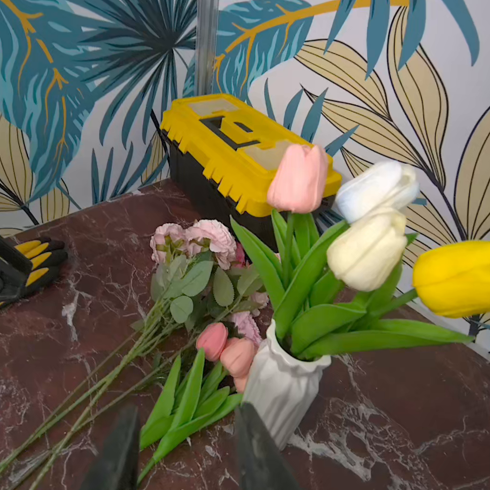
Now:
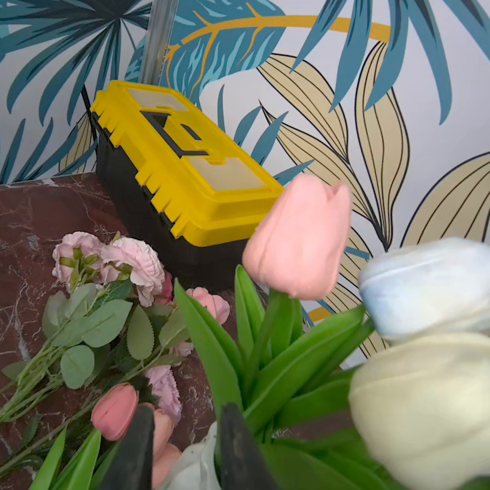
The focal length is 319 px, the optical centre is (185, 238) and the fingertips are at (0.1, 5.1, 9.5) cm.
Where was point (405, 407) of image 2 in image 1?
[344, 247]
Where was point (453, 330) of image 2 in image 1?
[378, 209]
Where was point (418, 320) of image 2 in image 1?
[362, 209]
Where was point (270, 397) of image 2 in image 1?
[298, 281]
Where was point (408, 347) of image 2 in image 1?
[353, 222]
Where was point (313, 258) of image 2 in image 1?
[299, 187]
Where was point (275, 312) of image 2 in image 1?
[292, 223]
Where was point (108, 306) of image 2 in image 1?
[196, 266]
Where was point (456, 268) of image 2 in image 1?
[378, 176]
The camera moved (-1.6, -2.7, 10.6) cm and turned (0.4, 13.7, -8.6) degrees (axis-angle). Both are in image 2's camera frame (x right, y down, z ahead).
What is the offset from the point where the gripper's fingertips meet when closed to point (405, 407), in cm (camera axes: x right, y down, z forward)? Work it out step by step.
Match in image 1: (344, 247)
Lens distortion: small
Corrected for the turn = (344, 247) rotated by (-0.4, -13.7, 8.6) degrees = (255, 265)
Parallax in x = 255 − 405 = -150 px
Pixels from centre = 255 − 185 = 70 px
Depth = (focal length × move right − pixels from centre × move ahead) ÷ parallax = (319 × (-1.6) − 70 × 10.6) ÷ (-150) = (-510.4 − 742) ÷ (-150) = -1252.4 ÷ (-150) = 8.3 cm
Right of the camera ≈ 5.8 cm
Down from the camera ≈ 4.1 cm
From the fingertips = (right, down, depth) − fingertips = (5.8, 4.1, 8.3) − (0.1, 5.1, 9.5) = (5.7, -1.0, -1.2) cm
Between the fingers? no
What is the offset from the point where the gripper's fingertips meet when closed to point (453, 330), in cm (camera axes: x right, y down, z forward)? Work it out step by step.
Match in image 1: (378, 209)
Lens distortion: small
Corrected for the turn = (378, 209) rotated by (-0.4, -13.7, 8.6) degrees = (287, 235)
Parallax in x = 287 − 453 = -166 px
Pixels from centre = 287 − 185 = 102 px
Depth = (focal length × move right − pixels from centre × move ahead) ÷ parallax = (319 × (-1.6) − 102 × 10.6) ÷ (-166) = (-510.4 − 1081.2) ÷ (-166) = -1591.6 ÷ (-166) = 9.6 cm
Right of the camera ≈ 8.1 cm
Down from the camera ≈ 2.6 cm
From the fingertips = (right, down, depth) − fingertips = (8.1, 2.6, 9.6) − (0.1, 5.1, 9.5) = (8.0, -2.5, 0.1) cm
Between the fingers? no
